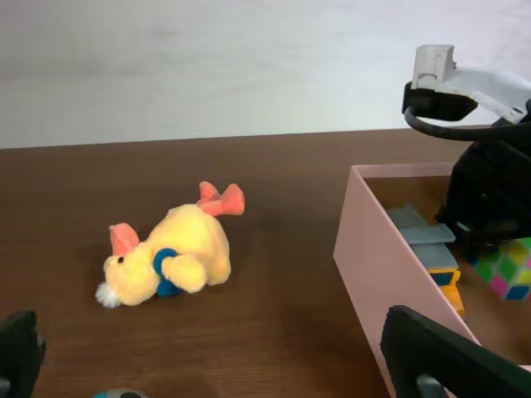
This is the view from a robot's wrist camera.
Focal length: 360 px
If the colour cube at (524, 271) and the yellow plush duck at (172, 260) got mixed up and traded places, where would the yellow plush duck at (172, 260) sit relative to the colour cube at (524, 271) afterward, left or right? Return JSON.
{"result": "right"}

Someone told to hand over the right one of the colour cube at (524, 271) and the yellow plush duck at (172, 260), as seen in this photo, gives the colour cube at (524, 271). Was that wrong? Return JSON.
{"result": "no"}

